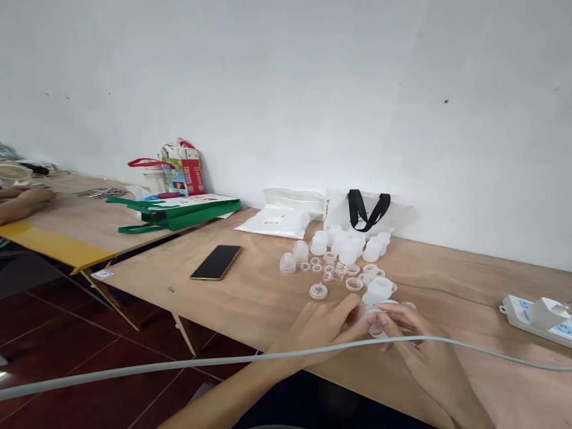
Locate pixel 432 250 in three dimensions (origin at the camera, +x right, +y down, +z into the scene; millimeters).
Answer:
(556, 180, 644)

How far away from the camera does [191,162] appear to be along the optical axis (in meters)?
0.94

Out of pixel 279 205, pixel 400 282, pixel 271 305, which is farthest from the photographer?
pixel 279 205

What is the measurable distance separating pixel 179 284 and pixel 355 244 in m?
0.48

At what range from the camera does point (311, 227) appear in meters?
0.79

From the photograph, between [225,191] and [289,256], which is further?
[225,191]

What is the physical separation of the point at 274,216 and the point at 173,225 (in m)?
0.36

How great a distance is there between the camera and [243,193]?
98.6 centimetres

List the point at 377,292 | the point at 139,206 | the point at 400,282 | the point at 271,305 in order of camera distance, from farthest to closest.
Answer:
the point at 139,206
the point at 400,282
the point at 271,305
the point at 377,292

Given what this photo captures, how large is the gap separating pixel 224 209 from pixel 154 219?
256 millimetres

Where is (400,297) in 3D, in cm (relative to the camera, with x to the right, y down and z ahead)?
(28.0, 27.0, 42.4)

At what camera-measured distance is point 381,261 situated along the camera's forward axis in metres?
0.58

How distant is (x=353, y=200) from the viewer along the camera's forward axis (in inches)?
21.36

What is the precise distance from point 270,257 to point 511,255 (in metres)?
0.85

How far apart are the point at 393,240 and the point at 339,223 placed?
0.997 feet

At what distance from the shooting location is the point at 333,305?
26.7cm

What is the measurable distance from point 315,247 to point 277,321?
0.28 metres

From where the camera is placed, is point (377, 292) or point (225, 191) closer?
point (377, 292)

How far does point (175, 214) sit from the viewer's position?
740 mm

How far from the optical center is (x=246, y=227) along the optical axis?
30.05 inches

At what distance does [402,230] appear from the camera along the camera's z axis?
0.72 metres

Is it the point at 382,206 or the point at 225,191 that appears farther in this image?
the point at 225,191

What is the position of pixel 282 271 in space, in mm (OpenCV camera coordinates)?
(-6, 207, 530)
